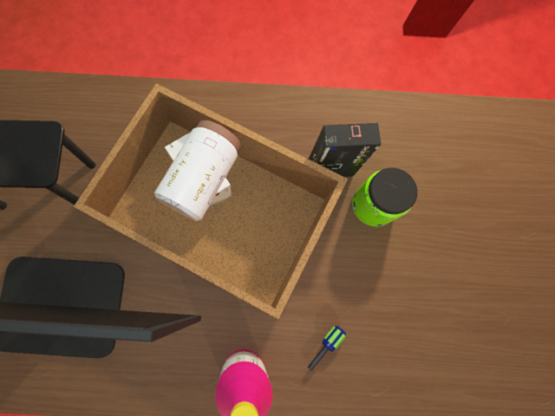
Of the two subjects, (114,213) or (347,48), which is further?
(347,48)

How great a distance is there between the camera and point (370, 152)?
2.202ft

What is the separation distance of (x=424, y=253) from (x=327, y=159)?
27.7 cm

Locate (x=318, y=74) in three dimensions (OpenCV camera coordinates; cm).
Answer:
(18.5, -60.9, 177.6)

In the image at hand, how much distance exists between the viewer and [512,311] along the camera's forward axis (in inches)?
29.85

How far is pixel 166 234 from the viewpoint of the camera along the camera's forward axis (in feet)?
2.396

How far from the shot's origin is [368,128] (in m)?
0.641

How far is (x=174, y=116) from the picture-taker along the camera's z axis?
75.0cm

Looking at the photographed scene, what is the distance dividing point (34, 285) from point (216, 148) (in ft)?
1.410

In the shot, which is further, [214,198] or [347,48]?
[347,48]

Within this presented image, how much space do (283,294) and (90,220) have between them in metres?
0.407

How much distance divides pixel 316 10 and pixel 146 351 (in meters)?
1.737

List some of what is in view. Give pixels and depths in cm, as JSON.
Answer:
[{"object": "box", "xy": [345, 146], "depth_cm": 63.4}, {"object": "jar", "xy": [199, 170], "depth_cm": 59.7}, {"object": "monitor", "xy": [42, 289], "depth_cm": 67.8}]

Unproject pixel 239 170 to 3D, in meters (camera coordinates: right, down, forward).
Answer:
(-0.077, -0.077, 0.775)

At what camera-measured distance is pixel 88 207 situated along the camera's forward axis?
2.012 feet

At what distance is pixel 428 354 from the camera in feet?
2.380

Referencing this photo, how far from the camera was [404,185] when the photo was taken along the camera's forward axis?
68.3 cm
